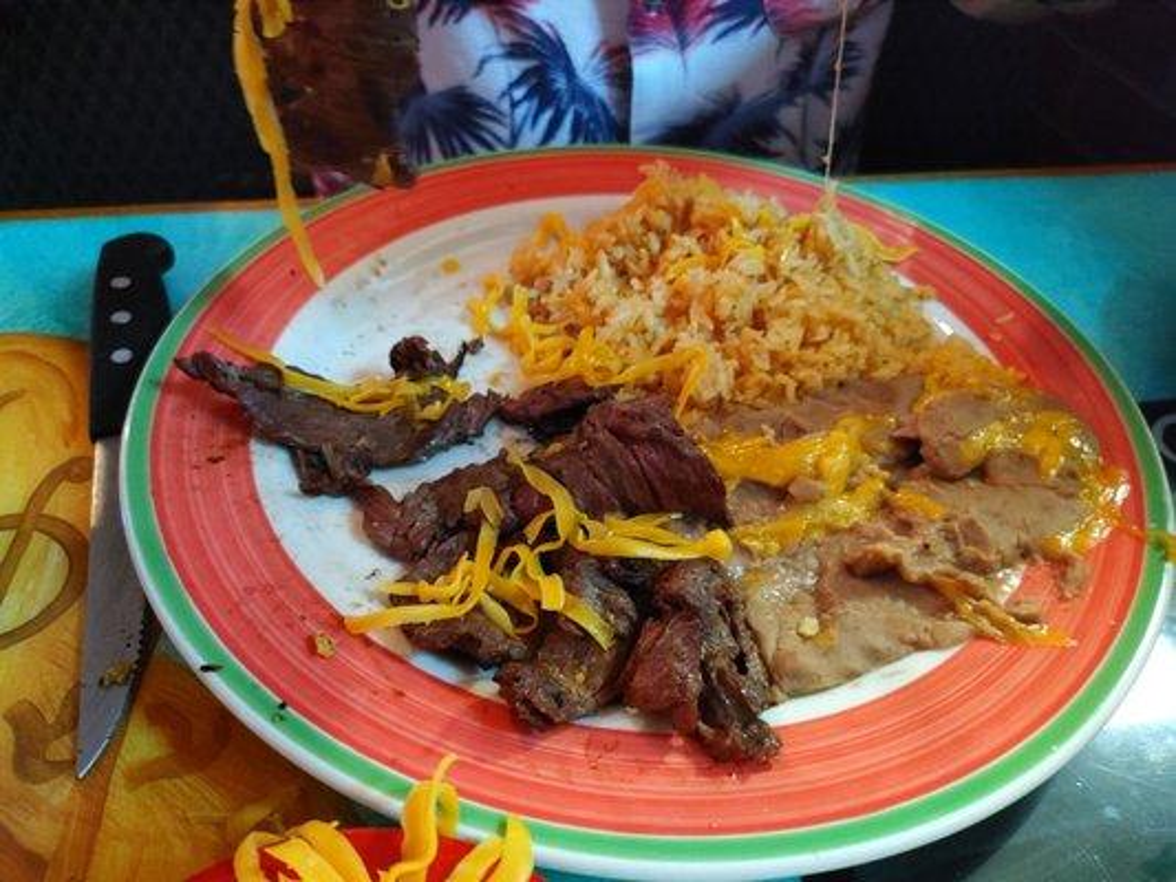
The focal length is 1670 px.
6 centimetres of clearance, enough for the black knife handle?
Yes

How long is the grilled steak strip at (336,428) please?
around 9.5 centimetres

